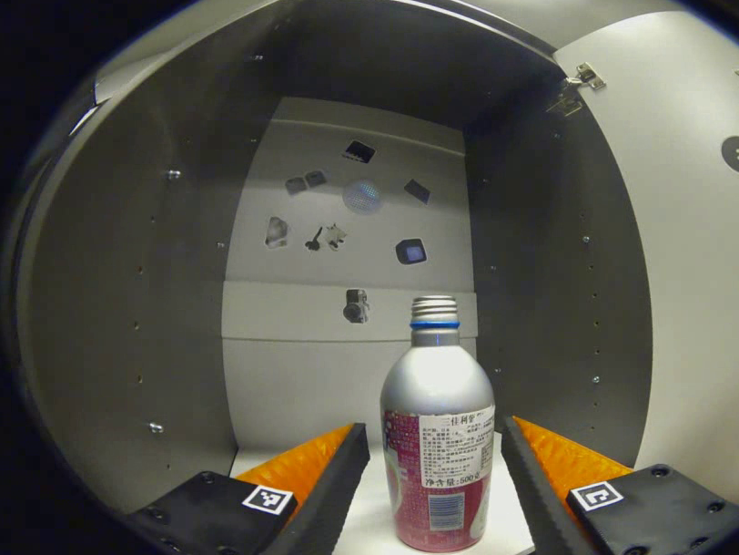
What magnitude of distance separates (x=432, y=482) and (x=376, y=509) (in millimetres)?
126

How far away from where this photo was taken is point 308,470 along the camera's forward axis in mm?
94

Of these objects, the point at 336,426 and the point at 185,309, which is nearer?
the point at 185,309

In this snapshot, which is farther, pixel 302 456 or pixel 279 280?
pixel 279 280

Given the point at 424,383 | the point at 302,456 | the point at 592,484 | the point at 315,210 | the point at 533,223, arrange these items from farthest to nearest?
the point at 315,210 → the point at 533,223 → the point at 424,383 → the point at 302,456 → the point at 592,484

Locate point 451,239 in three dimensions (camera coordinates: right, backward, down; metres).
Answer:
(0.125, -0.432, -0.068)

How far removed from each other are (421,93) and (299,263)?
366 millimetres

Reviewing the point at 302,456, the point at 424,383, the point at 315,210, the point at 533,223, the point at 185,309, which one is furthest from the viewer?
the point at 315,210

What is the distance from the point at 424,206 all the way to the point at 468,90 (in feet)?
0.780

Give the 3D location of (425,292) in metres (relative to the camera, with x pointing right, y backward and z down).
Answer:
(0.077, -0.395, 0.023)

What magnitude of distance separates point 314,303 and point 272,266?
0.076m

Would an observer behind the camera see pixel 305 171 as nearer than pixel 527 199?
No

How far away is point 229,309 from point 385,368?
209 mm

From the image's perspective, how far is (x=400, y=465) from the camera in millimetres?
126

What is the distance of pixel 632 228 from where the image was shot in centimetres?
17.3

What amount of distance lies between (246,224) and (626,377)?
0.462m

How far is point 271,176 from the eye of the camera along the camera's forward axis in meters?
0.381

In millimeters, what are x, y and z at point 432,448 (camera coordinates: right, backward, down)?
(27, -119, 96)

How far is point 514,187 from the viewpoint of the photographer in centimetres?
34.3

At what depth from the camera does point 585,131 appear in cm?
21.6

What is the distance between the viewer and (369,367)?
0.346m

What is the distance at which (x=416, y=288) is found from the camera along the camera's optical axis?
39.6 cm

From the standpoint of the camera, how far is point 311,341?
1.103ft
